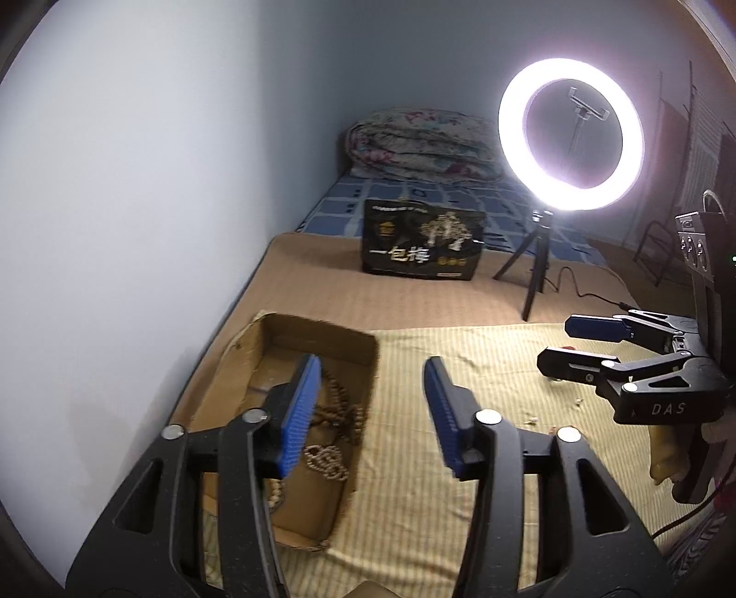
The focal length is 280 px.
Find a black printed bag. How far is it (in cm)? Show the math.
Position in the image: (423, 244)
Opposite edges: (362, 234), (483, 246)
Size in the image = √((483 − 362)² + (246 − 234)²) = 122 px
True size ≈ 23.4 cm
Depth = focal length × true size ÷ size in the image = 280 × 23.4 ÷ 122 = 53.7 cm
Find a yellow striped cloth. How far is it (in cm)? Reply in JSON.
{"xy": [415, 475], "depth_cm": 26.2}
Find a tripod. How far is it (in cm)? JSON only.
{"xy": [571, 138], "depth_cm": 31.6}
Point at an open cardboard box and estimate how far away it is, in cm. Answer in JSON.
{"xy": [318, 336], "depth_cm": 36.6}
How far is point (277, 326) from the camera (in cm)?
37.1
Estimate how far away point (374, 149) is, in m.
1.07
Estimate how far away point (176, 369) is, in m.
0.33
